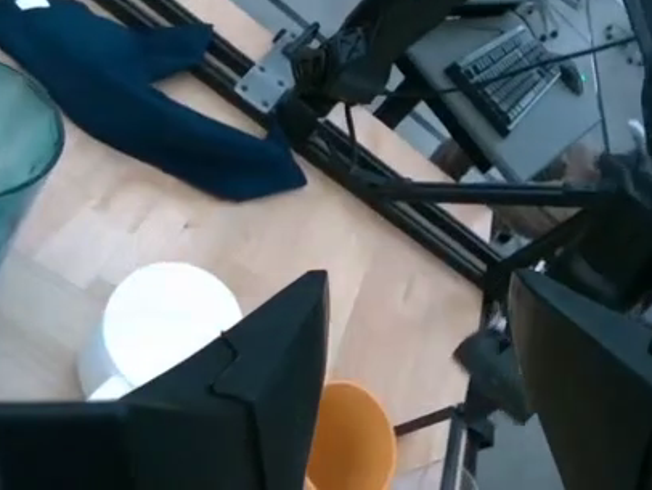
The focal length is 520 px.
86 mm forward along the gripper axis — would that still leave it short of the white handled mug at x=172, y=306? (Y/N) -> Y.
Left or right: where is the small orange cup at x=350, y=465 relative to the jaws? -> left
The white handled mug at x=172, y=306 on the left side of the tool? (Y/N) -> Y.
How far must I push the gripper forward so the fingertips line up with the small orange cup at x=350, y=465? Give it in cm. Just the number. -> 18.7
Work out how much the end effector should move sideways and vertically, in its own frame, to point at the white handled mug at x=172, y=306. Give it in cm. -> left: 13.8, then down: 11.5
